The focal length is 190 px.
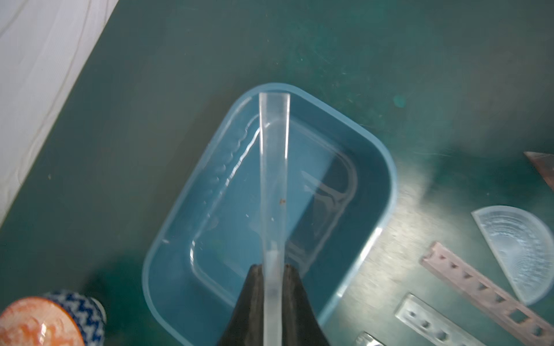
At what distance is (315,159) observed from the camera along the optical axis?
230 mm

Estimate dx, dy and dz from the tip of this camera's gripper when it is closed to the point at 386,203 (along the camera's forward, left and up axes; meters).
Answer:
(0.066, -0.093, 0.023)

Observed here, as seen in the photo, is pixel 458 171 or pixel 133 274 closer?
pixel 458 171

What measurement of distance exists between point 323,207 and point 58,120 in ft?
1.194

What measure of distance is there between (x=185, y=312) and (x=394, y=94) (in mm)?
320

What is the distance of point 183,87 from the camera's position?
0.243 metres

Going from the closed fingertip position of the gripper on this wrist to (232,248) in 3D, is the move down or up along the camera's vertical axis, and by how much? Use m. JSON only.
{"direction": "down", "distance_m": 0.043}

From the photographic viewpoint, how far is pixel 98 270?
0.257 meters

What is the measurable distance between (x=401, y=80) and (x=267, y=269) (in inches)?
9.58

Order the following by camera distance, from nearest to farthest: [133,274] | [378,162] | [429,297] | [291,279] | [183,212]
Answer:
[291,279] → [378,162] → [183,212] → [429,297] → [133,274]

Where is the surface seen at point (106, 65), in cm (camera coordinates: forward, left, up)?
(25.2, 22.0, 12.6)

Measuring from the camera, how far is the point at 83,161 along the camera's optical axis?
25.6 cm

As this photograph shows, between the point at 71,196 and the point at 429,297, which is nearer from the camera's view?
the point at 429,297

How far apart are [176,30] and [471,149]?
372 millimetres

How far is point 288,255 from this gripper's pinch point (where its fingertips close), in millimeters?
147

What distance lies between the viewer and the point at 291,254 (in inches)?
9.20

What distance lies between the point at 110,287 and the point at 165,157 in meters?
0.180

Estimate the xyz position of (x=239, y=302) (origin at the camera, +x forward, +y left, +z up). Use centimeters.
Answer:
(7.1, 1.3, -4.6)

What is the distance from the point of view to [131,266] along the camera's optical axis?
253 millimetres

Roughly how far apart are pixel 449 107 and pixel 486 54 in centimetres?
6.6

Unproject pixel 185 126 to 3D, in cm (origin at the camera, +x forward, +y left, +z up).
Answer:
(24.3, 11.2, 4.9)

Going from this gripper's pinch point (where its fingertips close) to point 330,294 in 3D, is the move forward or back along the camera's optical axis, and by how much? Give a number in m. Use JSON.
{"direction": "forward", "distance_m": 0.081}

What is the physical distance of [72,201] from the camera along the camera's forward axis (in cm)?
25.8

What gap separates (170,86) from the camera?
244 mm

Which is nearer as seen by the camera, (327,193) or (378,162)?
(378,162)

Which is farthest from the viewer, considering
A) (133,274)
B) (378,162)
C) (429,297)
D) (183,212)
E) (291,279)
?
(133,274)

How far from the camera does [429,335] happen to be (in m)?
0.222
